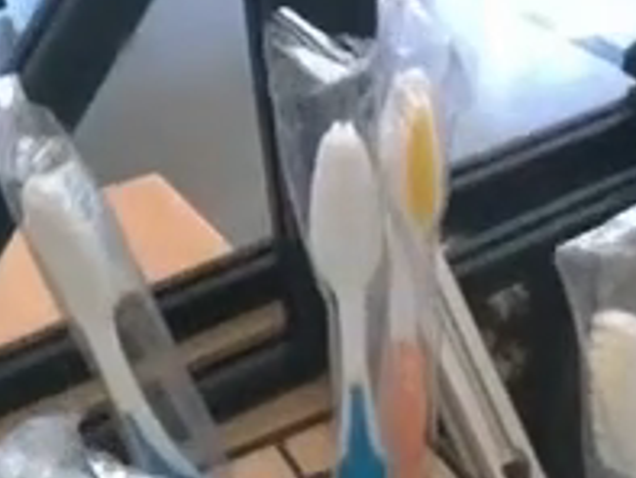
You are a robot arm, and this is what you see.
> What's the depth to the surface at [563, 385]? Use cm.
51.7 cm from the camera.
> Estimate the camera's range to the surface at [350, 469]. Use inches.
Estimated at 9.3 in.
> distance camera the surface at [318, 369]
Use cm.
42.5 cm.
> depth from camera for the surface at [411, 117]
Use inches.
Somewhere near 8.4 in.
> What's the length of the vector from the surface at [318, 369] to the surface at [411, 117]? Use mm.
They're about 226 mm apart.
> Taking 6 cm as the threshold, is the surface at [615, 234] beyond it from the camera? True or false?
True.
